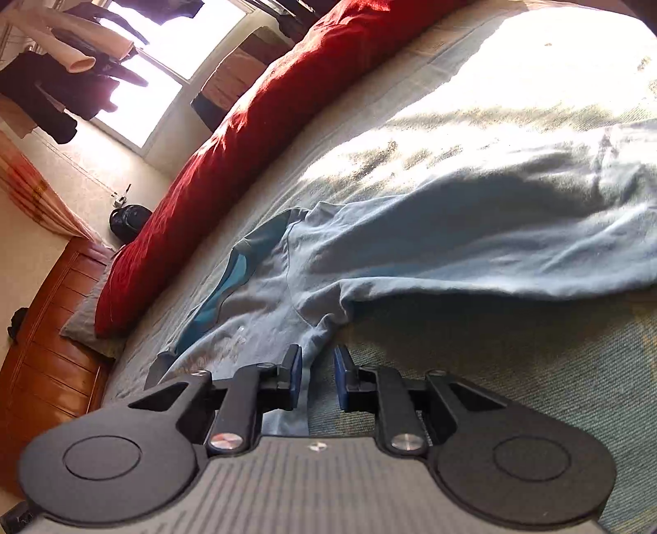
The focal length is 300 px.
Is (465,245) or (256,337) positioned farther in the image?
(256,337)

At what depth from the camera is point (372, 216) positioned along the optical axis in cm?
19.4

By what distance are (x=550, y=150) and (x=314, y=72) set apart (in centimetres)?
49.5

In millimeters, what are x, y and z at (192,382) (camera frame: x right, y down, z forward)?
(-37, 30, 82)

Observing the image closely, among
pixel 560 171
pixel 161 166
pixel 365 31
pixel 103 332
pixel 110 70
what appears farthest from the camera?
pixel 161 166

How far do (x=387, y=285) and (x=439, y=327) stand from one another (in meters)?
0.035

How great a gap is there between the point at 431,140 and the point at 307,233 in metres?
0.142

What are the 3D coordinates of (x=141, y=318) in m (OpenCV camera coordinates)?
(-0.643, 0.131, 0.982)

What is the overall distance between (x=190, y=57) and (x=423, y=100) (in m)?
2.381

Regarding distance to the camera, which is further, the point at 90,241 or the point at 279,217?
the point at 90,241

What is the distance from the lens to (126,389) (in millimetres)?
688

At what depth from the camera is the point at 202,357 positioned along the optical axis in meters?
0.333

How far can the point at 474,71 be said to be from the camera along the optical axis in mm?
242

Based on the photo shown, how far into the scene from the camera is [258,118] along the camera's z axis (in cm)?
54.3

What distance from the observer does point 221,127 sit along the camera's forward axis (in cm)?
67.3

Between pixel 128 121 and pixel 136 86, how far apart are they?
15.87 inches

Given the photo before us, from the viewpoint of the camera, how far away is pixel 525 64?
0.606ft

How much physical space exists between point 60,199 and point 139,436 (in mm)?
2048

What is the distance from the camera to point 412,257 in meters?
0.176

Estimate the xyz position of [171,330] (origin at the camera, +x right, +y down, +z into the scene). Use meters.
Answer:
(-0.299, 0.099, 0.573)

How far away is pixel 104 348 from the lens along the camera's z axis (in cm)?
113.4

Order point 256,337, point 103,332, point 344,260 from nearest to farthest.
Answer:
1. point 344,260
2. point 256,337
3. point 103,332

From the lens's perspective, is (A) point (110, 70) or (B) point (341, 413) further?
(A) point (110, 70)
